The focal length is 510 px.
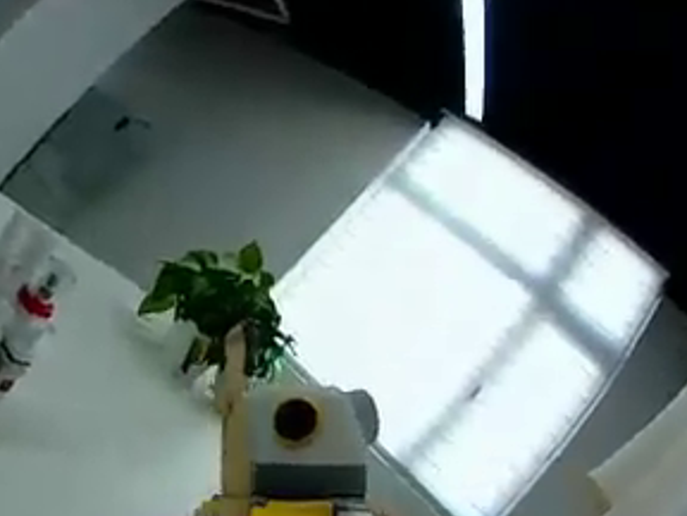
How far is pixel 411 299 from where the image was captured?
267.9 centimetres

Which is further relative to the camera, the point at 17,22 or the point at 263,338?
the point at 17,22

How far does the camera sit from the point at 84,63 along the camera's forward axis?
2629mm

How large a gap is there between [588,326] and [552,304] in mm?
238

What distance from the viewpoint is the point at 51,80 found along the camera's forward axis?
250.7cm

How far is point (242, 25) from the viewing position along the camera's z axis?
11.651 feet

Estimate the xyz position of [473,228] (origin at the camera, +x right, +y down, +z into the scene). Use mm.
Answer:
(737, -168, 2768)

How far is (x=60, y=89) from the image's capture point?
2602 mm

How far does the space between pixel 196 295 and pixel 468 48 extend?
1.817m

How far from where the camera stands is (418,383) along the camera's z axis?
8.229 ft

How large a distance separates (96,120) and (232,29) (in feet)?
4.122

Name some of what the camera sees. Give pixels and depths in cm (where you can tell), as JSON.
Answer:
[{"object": "potted green plant", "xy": [218, 304], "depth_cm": 110.7}, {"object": "bright window", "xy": [478, 328]}]

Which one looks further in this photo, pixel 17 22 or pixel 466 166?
pixel 466 166

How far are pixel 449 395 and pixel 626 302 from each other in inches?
44.64

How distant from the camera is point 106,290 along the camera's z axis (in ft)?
4.190

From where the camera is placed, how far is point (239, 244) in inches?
113.34

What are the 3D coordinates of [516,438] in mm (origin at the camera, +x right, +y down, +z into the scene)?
(910, 872, 2325)
